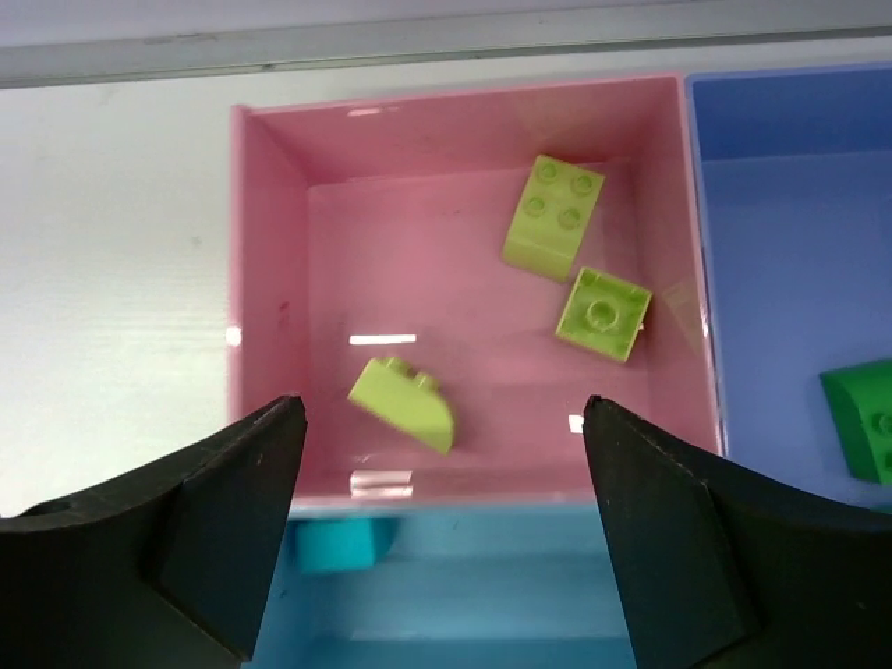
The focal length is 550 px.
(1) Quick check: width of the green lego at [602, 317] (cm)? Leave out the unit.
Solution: 3.2
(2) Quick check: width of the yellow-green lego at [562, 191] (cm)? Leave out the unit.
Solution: 3.1
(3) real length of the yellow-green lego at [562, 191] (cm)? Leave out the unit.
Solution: 5.0
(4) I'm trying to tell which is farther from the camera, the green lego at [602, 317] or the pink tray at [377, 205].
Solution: pink tray
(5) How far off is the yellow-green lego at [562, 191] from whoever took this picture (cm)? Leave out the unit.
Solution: 24.2
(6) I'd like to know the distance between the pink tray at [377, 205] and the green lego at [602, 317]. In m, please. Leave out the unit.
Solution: 0.121
